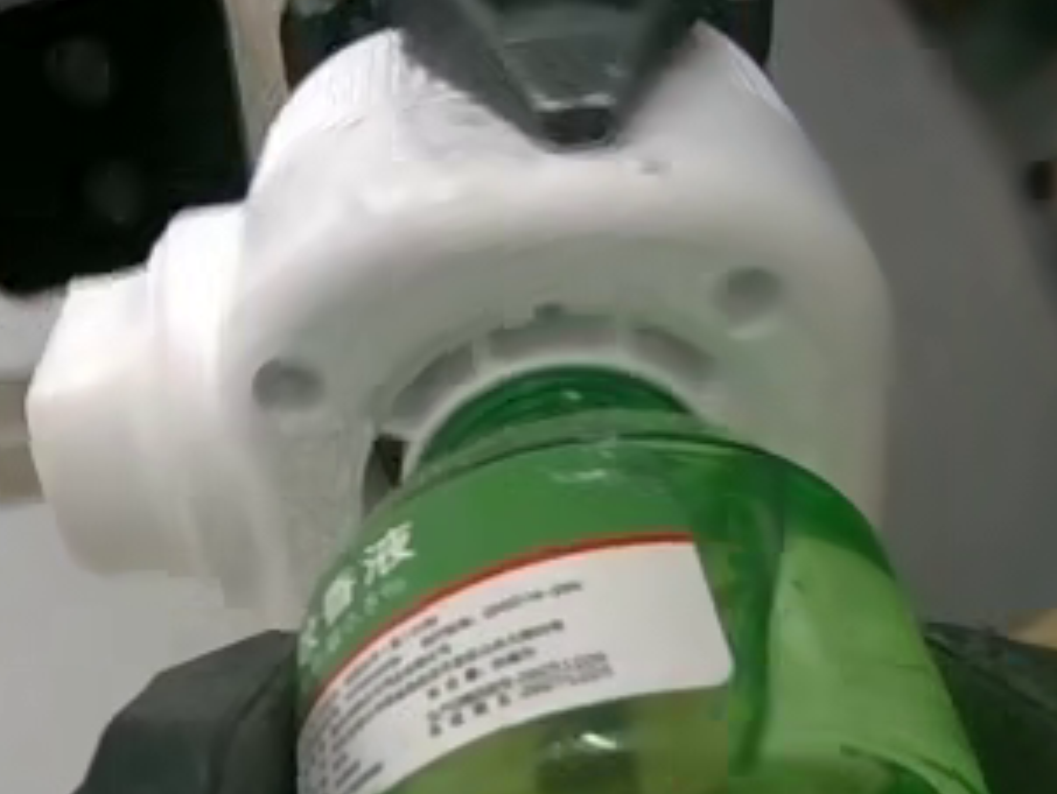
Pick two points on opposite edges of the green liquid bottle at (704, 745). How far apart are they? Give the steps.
Actual size ≈ 3.7 cm
Opposite edges: (302, 745), (964, 745)
Size in the image = 964 - 302 = 662 px
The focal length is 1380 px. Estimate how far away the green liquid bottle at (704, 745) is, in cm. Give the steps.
Depth = focal length * actual size / size in the image = 1380 * 3.7 / 662 = 7.7 cm
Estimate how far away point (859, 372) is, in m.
0.112
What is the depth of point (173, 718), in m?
0.078
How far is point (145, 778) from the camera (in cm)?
7.3
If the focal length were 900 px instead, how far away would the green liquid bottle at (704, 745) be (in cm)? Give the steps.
Depth = focal length * actual size / size in the image = 900 * 3.7 / 662 = 5.0 cm
